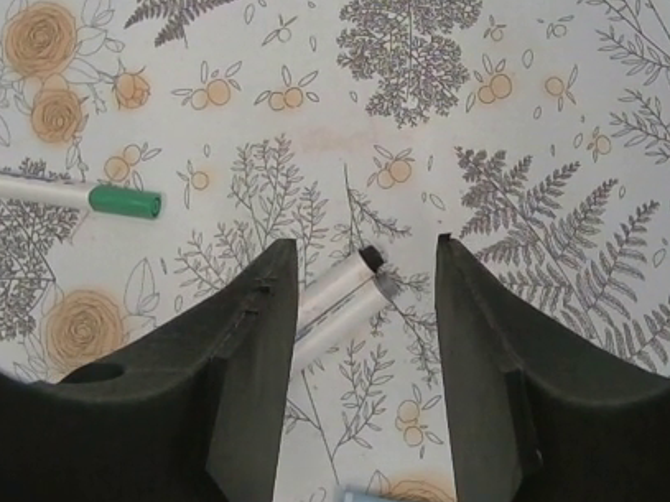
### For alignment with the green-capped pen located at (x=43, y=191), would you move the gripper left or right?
left

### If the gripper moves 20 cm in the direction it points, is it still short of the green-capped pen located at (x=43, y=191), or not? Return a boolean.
false

